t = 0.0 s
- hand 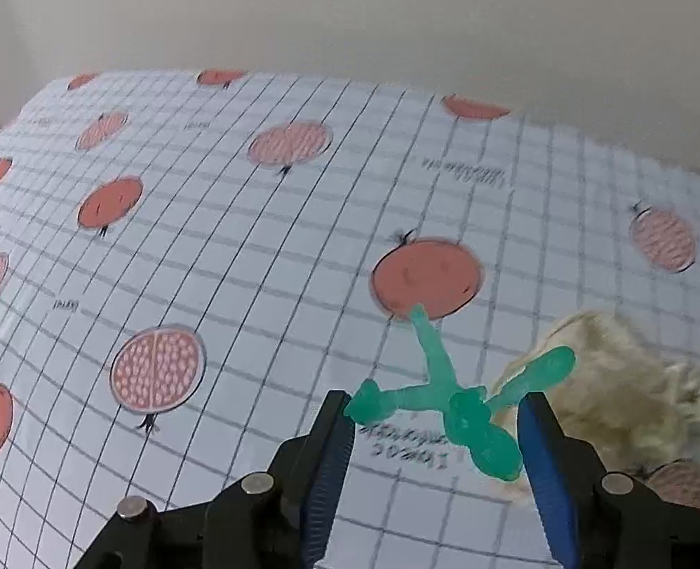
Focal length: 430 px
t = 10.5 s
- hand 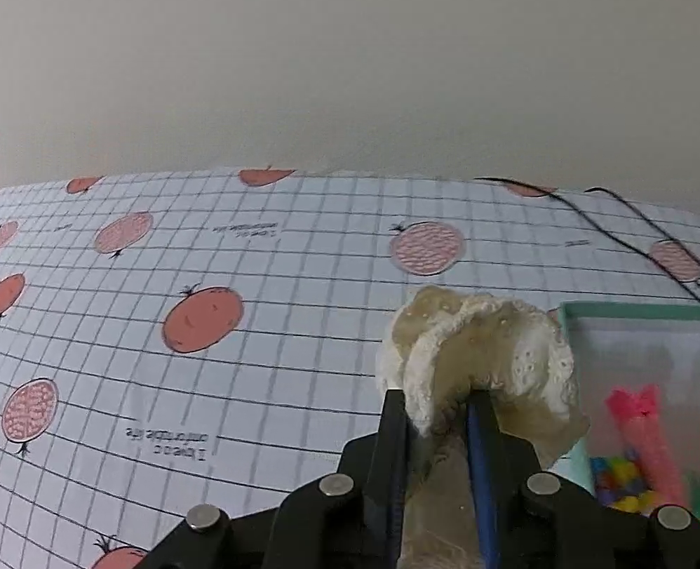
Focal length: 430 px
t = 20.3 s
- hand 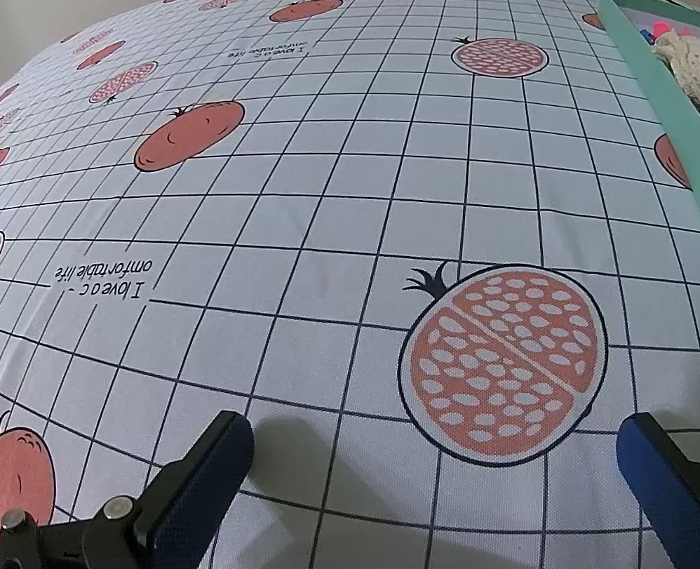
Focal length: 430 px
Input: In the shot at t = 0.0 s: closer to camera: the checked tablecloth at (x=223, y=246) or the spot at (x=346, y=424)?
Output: spot at (x=346, y=424)
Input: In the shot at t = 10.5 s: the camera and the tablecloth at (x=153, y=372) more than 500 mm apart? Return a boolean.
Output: false
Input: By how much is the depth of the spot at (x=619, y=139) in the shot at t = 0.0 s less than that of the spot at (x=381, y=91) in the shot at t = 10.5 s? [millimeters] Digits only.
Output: 86
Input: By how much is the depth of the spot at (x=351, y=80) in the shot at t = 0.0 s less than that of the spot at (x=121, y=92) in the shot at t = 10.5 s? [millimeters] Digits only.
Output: 67
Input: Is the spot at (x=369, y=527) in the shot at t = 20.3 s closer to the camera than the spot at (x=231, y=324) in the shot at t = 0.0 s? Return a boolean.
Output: true
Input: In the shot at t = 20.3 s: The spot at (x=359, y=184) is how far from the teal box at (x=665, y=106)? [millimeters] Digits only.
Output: 174
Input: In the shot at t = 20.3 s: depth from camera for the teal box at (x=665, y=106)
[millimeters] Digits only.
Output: 175
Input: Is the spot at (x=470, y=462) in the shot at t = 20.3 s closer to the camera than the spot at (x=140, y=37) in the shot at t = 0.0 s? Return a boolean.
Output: true
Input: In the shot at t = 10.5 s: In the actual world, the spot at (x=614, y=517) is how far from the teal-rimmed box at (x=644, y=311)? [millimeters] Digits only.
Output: 283
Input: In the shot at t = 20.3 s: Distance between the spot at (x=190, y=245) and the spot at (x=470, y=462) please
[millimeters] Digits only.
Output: 137
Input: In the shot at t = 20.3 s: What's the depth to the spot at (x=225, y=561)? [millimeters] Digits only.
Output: 100
